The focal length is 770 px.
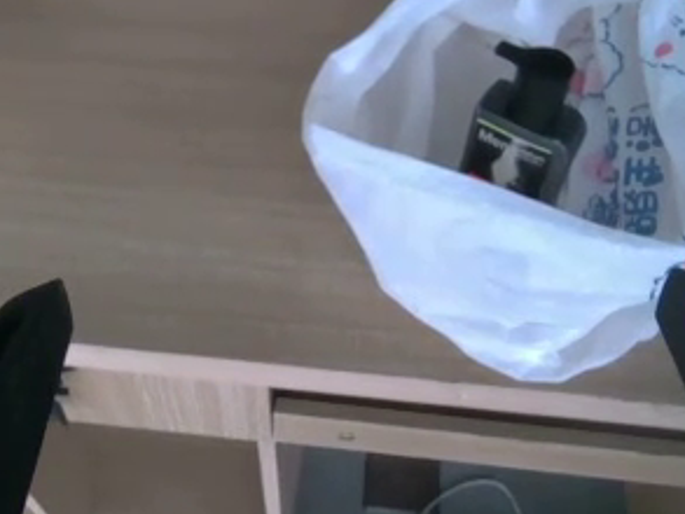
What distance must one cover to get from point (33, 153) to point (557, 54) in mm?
362

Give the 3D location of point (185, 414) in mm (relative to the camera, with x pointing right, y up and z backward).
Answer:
(-117, -117, -557)

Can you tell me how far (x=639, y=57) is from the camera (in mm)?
556

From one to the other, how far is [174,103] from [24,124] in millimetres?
113

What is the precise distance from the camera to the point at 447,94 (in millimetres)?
590

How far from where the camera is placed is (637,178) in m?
0.520

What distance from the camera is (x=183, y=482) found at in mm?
992

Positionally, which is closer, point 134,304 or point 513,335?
point 513,335

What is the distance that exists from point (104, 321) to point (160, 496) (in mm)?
584

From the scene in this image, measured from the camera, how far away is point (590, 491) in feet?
3.824

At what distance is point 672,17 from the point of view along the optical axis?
51.6 cm

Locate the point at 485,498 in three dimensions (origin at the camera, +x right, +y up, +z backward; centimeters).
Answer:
(20.6, -36.0, -114.1)

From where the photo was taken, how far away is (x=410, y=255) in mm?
434

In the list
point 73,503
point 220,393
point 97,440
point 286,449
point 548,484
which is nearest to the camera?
point 220,393

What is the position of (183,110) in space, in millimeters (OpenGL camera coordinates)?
(-124, 109, -599)

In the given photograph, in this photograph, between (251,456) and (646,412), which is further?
(251,456)

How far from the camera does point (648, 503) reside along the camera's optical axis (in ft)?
3.568

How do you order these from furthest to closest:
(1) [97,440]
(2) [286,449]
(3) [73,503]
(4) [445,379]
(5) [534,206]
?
(1) [97,440] → (3) [73,503] → (2) [286,449] → (4) [445,379] → (5) [534,206]

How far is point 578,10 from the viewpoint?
0.612 m

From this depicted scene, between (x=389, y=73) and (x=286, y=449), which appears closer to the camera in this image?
(x=389, y=73)

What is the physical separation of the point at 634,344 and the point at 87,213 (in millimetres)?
360

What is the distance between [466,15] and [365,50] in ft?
0.337

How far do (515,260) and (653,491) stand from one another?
0.808 metres
